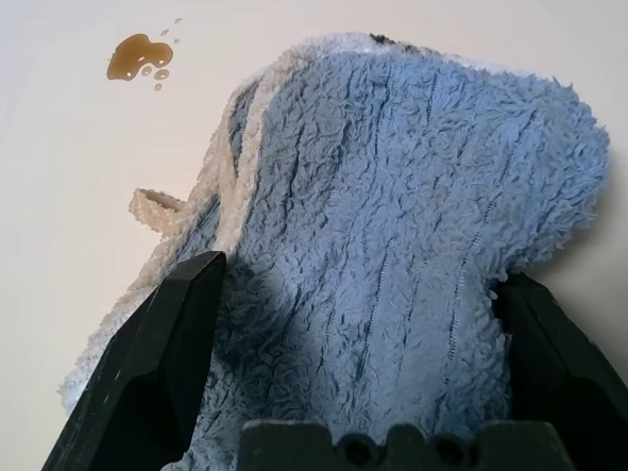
Ranking point (314,162) and point (129,221) by depth, the farther comes out as point (129,221).
When point (358,17) and point (242,370) are compared by camera distance, the farther is point (358,17).
The distance between the lens and point (219,464) is 10.7cm.
The range from the camera to point (296,134) is 11.7cm.
The camera depth at point (314,119) is 11.6cm.
The direct distance between point (219,464) and point (129,221) works out to 10.1cm.
